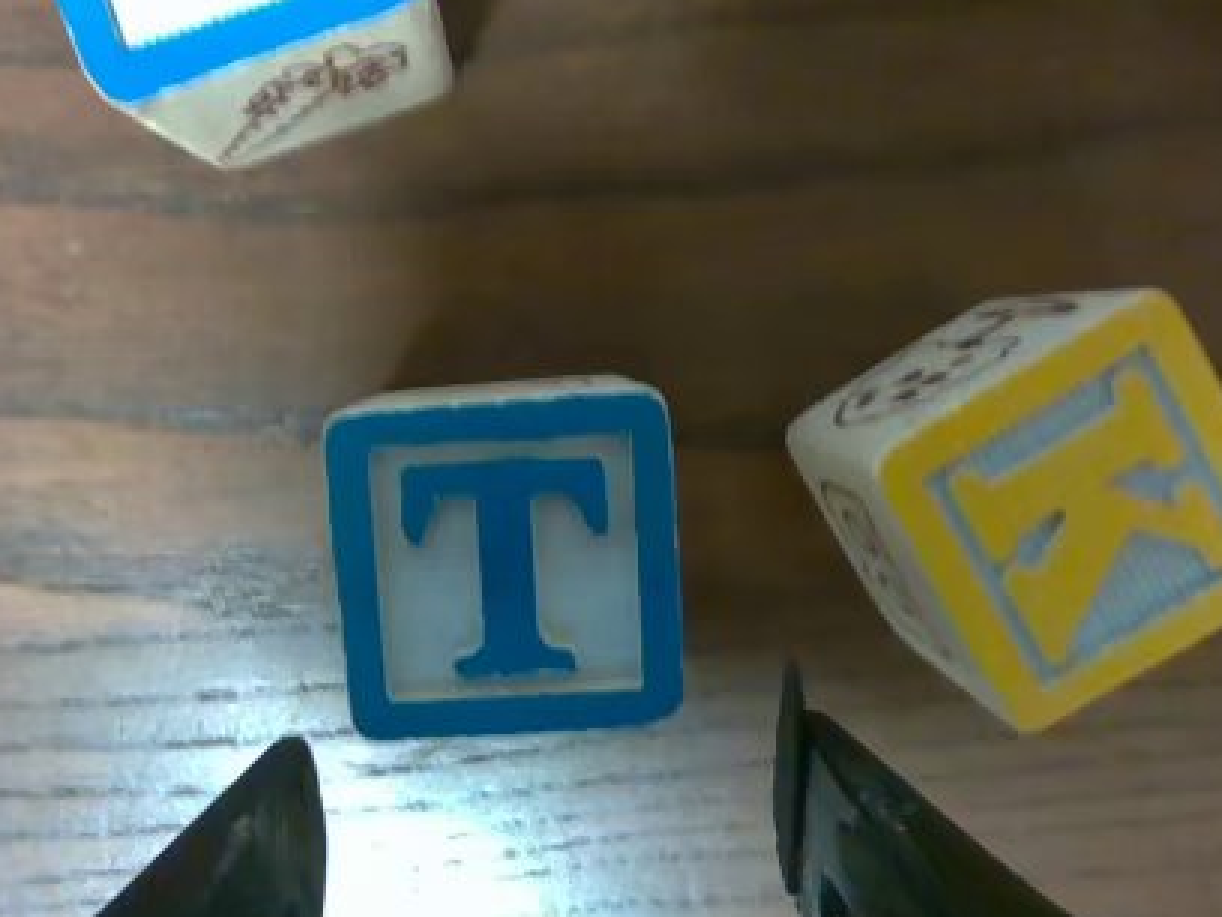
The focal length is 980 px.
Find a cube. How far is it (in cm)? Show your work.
Pixel: (256, 31)
Endpoints: (76, 46), (444, 46)
Span in the image = 444 − 76 = 368 px
Real span ≈ 3.2 cm
Distance from the camera = focal length × real span / span in the image = 980 × 3.2 / 368 = 8.5 cm
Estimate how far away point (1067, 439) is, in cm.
8.4
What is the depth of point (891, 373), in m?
0.105
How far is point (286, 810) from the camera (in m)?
0.078
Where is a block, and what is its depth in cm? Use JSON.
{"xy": [1028, 462], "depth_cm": 8.4}
